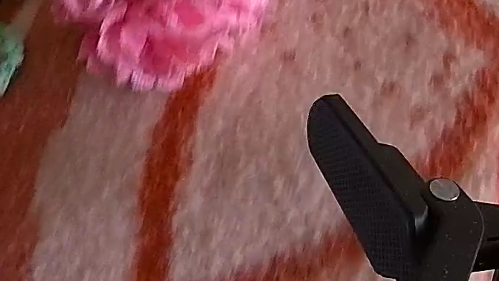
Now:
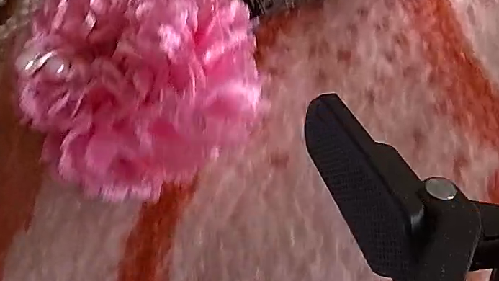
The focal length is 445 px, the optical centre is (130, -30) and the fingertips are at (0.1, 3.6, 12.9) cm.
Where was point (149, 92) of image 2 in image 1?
out of view
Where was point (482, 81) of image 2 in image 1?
out of view
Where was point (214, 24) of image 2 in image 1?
out of view
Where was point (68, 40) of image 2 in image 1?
out of view
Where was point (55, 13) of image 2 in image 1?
out of view
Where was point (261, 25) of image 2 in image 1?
out of view
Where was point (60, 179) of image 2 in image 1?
[97, 64]
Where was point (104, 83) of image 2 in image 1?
out of view
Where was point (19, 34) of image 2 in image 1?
out of view
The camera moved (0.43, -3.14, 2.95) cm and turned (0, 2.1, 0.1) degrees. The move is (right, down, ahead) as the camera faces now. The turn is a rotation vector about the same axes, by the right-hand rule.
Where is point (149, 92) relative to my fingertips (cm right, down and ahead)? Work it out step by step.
Match in image 1: out of view, so can't triangulate
Depth by eye ~ 12.8 cm
Right of the camera = (x - centre x) * depth / focal length = (149 - 130) * 12.8 / 445 = 0.5 cm
Down from the camera = (y - centre y) * depth / focal length = (92 - (-30)) * 12.8 / 445 = 3.5 cm
From the fingertips = (right, down, depth) - fingertips = (0.5, 3.5, 12.8) - (0.1, 3.6, 12.9) = (0.4, -0.1, -0.1) cm
Would closing now pinch that exact spot? yes
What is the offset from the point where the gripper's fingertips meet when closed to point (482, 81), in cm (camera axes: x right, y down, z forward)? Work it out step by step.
Match in image 1: out of view, so can't triangulate
Depth by eye ~ 12.7 cm
Right of the camera ~ 13.6 cm
Down from the camera ~ 4.3 cm
From the fingertips = (right, down, depth) - fingertips = (13.6, 4.3, 12.7) - (0.1, 3.6, 12.9) = (13.5, 0.7, -0.2) cm
Would closing now pinch that exact spot? no
